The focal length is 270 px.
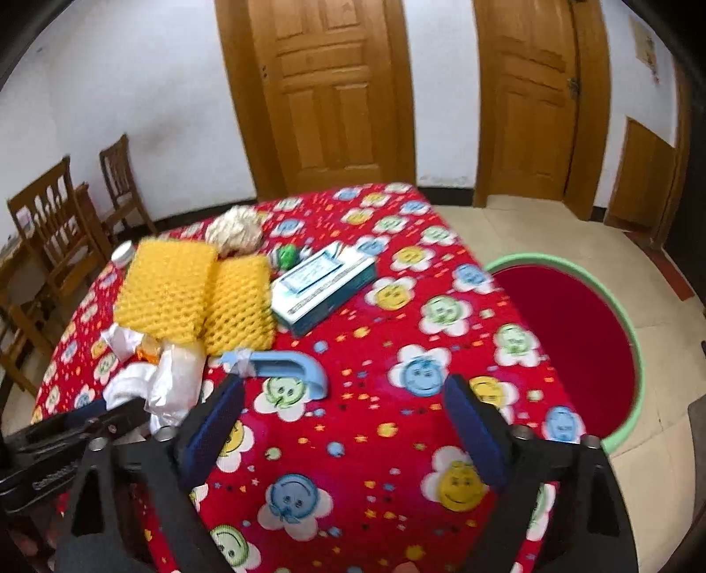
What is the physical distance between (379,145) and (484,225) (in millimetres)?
782

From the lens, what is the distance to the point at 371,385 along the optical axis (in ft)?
0.53

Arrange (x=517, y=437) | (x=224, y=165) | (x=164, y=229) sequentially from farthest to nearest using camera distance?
(x=164, y=229) → (x=224, y=165) → (x=517, y=437)

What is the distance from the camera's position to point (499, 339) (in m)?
0.17

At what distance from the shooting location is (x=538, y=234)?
4.008ft

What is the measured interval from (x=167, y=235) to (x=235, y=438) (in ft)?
1.28

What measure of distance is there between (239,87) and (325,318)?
1.57 meters

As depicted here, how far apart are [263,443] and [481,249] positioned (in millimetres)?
1275

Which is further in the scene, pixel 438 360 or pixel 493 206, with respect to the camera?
pixel 493 206

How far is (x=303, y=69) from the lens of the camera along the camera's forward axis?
1.15 metres

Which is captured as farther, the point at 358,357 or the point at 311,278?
the point at 311,278

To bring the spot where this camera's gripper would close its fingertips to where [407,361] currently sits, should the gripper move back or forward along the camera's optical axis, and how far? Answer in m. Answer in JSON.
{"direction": "forward", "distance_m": 0.040}

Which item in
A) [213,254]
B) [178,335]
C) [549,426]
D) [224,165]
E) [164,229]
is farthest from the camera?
[164,229]

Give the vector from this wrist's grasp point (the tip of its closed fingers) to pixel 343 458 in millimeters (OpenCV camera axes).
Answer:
(-3, 48, 0)

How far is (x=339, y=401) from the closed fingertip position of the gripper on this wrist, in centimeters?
3.6

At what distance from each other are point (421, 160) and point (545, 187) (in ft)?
3.40

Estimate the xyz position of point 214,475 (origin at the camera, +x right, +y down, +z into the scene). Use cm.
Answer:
(-7.8, 10.3, 12.4)

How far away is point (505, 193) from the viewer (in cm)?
156.1

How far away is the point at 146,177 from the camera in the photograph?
1461 mm

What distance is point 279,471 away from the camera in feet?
0.41

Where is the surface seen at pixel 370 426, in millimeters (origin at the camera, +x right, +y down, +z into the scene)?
(13, 70, 142)

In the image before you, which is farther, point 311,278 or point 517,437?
point 311,278

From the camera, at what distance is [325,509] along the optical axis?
10.9 centimetres

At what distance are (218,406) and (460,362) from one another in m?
0.14

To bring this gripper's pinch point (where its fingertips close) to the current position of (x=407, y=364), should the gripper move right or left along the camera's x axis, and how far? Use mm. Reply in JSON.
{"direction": "right", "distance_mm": 38}

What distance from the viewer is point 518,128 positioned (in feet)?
4.00

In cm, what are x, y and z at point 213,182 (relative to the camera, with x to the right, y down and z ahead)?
(-88.0, -78.8, 152.2)
